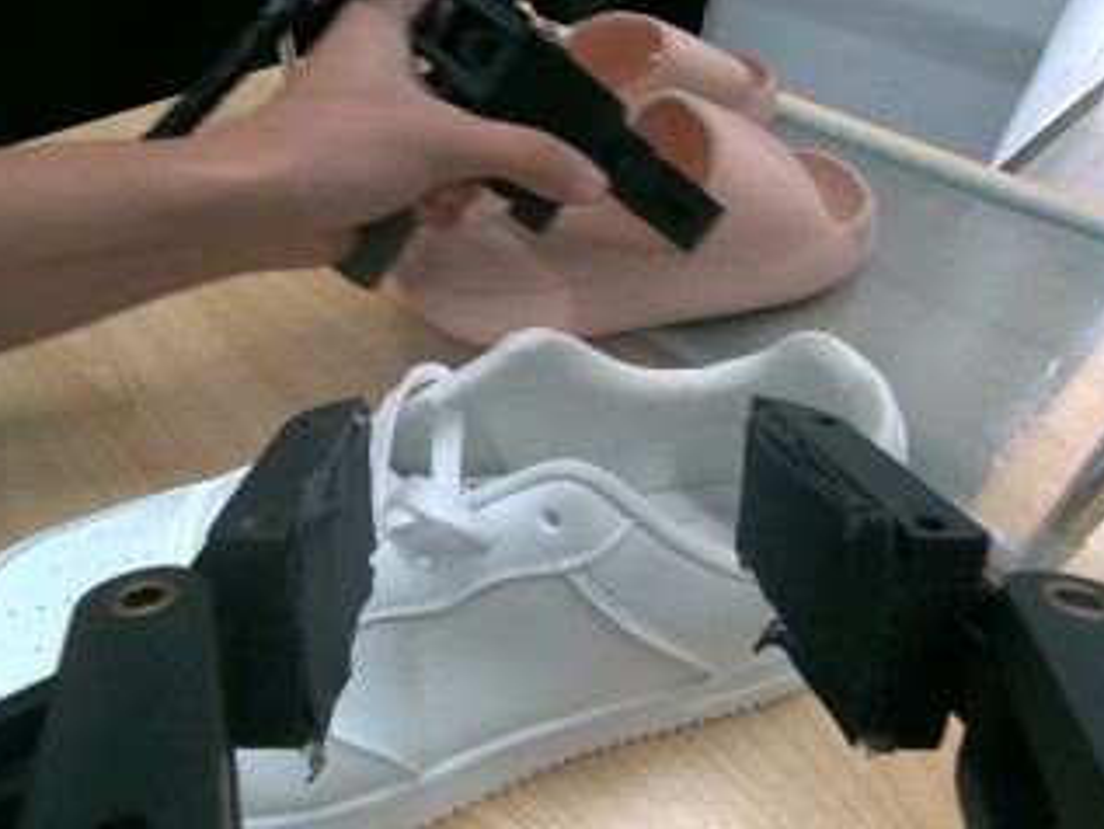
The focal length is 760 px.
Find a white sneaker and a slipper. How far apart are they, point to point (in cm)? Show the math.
White sneaker: pixel (569, 614), depth ≈ 17.8 cm
Slipper: pixel (726, 74), depth ≈ 43.9 cm
Offset across the image ≈ 27.0 cm
Depth offset = 43.9 - 17.8 = 26.1 cm
Straight-line distance = √(offset across the image² + depth offset²) = √(27.0² + 26.1²) = 37.6 cm
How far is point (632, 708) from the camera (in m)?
0.206
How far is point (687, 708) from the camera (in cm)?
21.8
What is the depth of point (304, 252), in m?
0.276
